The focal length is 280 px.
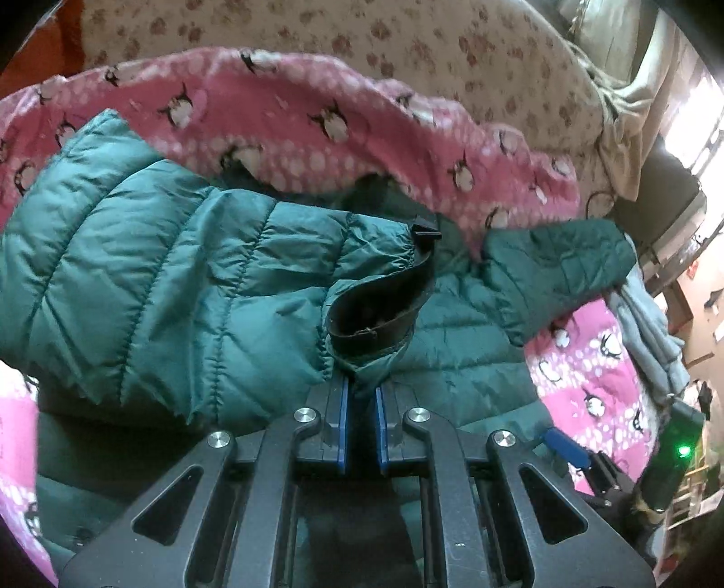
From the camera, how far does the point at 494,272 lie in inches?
12.39

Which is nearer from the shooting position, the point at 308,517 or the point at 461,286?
the point at 308,517

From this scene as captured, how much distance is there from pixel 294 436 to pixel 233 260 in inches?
4.66

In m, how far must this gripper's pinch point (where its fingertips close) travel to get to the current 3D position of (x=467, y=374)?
0.14

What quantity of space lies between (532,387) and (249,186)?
367mm

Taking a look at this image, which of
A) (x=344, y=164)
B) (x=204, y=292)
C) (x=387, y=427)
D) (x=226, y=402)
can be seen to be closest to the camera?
(x=387, y=427)

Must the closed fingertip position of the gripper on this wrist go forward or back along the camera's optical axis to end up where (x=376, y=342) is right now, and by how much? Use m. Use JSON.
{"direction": "back", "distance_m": 0.036}

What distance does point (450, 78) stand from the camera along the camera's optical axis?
0.966 feet

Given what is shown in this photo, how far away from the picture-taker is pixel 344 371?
97 mm

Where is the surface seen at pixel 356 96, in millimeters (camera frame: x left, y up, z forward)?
(2, 217, 248)

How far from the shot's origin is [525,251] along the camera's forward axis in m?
0.35

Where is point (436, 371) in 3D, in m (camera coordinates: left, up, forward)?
(-0.064, -0.061, 0.216)

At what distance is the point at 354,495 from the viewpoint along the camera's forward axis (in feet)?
0.45

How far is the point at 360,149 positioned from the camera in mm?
297

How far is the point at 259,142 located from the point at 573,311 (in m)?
0.53

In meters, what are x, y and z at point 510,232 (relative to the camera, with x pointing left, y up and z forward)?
(-0.227, 0.095, 0.367)

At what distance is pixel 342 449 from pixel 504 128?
0.47 meters

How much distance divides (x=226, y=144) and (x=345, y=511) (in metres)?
0.35

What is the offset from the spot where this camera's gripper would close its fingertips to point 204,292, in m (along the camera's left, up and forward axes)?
(0.086, 0.037, 0.010)

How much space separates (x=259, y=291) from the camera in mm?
146

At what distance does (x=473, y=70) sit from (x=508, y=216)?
24.5 centimetres

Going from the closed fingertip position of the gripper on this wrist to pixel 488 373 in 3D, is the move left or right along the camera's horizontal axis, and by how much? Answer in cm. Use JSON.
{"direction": "right", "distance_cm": 12.0}

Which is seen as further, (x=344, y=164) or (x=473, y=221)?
(x=473, y=221)

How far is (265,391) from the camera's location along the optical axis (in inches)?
4.75

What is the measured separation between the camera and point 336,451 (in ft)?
0.21

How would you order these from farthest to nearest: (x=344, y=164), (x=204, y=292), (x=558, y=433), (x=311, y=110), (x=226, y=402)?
(x=344, y=164)
(x=311, y=110)
(x=558, y=433)
(x=204, y=292)
(x=226, y=402)
